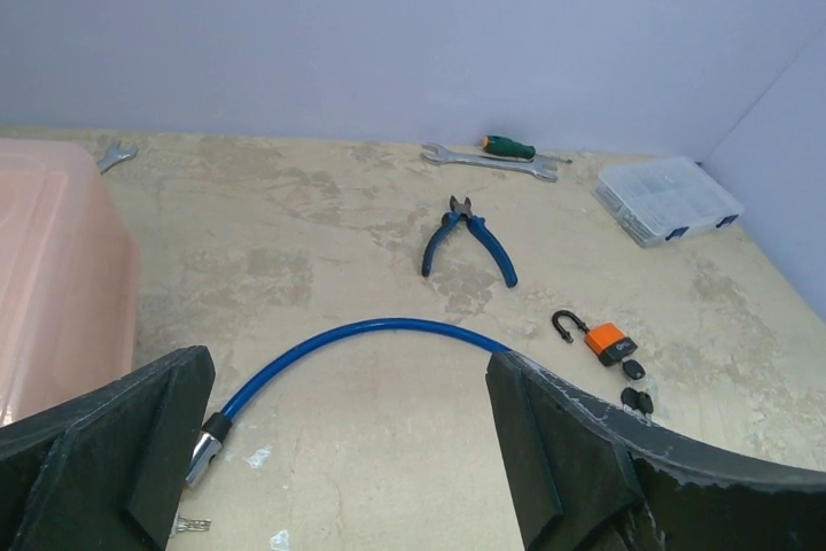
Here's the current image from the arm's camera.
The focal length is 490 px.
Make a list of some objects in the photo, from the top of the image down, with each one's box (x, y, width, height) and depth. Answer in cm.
green screwdriver: [482, 135, 90, 29], 76.3 cm
metal wrench: [96, 140, 43, 34], 61.2 cm
metal wrench: [421, 143, 137, 40], 74.5 cm
clear plastic organizer box: [594, 157, 149, 90], 72.2 cm
blue pliers: [421, 195, 96, 93], 64.3 cm
orange padlock: [551, 310, 87, 56], 55.8 cm
blue cable lock: [185, 318, 326, 169], 40.9 cm
black plastic part: [597, 337, 41, 30], 54.8 cm
black plastic part: [622, 359, 24, 21], 54.5 cm
black plastic part: [202, 412, 31, 31], 41.2 cm

